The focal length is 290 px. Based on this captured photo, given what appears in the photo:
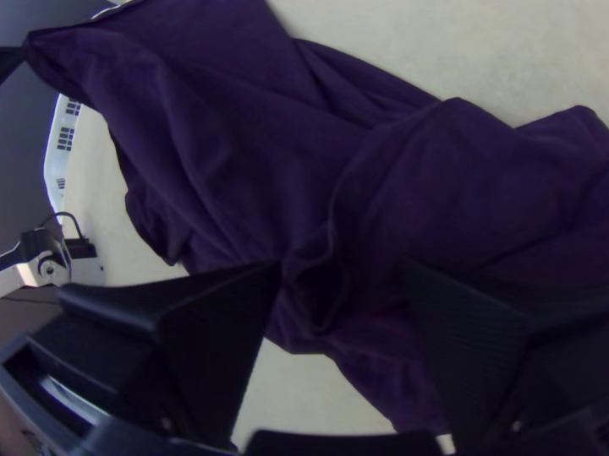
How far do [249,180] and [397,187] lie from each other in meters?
0.084

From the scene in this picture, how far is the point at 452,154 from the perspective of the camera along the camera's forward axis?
0.368ft

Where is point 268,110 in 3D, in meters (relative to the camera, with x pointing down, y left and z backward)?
(-0.070, 0.023, -0.164)

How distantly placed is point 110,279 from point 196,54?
0.354m

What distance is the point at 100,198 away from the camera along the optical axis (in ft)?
1.222

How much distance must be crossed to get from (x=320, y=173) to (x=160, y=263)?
0.222 m

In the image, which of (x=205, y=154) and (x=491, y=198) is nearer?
(x=491, y=198)

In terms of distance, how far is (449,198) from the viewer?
11.4cm

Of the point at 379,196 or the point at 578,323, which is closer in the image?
the point at 578,323

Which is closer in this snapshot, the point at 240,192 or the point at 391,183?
the point at 391,183

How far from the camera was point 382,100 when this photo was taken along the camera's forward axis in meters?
0.147

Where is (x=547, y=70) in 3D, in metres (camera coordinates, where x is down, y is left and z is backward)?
(-0.095, -0.149, -0.112)

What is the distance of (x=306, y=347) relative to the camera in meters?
0.148

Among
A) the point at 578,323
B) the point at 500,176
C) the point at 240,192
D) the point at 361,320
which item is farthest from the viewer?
the point at 240,192

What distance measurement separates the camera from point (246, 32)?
181mm

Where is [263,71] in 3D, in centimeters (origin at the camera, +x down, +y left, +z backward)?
(-10.2, 3.0, -17.1)

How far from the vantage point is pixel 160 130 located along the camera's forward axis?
18.4 cm

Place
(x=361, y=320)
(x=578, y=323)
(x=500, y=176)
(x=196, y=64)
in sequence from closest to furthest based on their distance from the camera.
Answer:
1. (x=578, y=323)
2. (x=500, y=176)
3. (x=361, y=320)
4. (x=196, y=64)

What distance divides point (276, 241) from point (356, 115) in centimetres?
8.3

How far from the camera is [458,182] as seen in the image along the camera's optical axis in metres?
0.112

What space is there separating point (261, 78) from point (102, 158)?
0.351m

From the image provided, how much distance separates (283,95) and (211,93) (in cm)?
5.5

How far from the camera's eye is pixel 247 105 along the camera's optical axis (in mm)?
168
